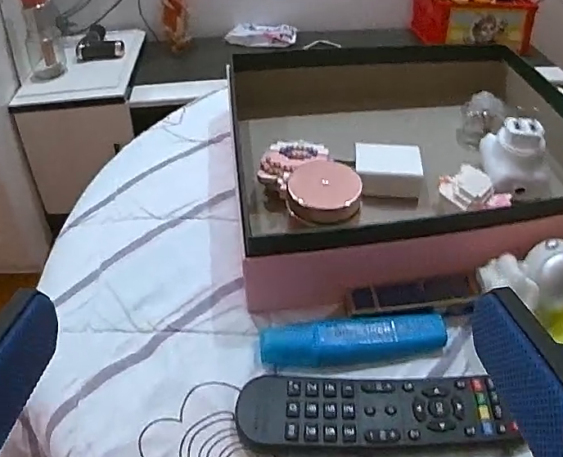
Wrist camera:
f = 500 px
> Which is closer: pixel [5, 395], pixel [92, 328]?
pixel [5, 395]
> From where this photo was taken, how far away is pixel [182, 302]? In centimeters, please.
29.0 centimeters
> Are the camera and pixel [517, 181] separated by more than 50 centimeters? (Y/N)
N
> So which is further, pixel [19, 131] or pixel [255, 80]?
pixel [19, 131]
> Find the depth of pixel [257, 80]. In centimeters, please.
42.9 centimeters
